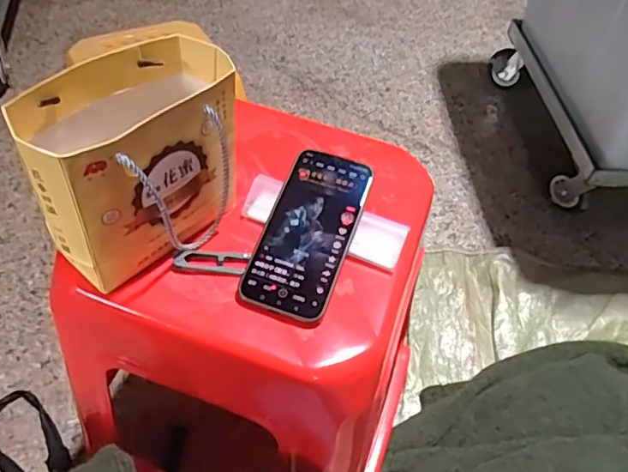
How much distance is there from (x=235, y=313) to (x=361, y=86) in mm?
1098

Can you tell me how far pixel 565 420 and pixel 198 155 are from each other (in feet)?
2.34

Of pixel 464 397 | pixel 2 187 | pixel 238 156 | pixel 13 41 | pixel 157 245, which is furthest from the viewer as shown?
pixel 13 41

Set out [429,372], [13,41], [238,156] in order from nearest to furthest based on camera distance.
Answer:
[238,156], [429,372], [13,41]

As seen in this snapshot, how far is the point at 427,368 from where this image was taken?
3.086 feet

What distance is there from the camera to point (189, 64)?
1.436ft

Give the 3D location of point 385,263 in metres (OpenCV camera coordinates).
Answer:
(0.064, 0.024, 0.479)

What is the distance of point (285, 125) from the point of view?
594 millimetres

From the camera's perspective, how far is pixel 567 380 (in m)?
0.86

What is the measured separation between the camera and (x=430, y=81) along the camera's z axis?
4.790 ft

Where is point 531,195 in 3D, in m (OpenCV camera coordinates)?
(0.486, -0.091, 1.209)

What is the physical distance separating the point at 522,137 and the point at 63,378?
1116mm

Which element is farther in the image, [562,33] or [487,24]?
[487,24]

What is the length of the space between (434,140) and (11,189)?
95.5 centimetres

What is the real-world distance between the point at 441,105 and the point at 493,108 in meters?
0.14

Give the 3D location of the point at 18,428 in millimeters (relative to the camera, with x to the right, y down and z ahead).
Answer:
(-452, 294, 820)

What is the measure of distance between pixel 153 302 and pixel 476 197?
3.067ft

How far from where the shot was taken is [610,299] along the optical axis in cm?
104.7

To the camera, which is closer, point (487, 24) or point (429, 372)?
point (429, 372)

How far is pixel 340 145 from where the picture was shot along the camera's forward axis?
1.897 feet

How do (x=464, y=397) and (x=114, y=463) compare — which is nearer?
(x=114, y=463)

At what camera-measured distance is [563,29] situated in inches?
45.24

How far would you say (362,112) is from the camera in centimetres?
137.1
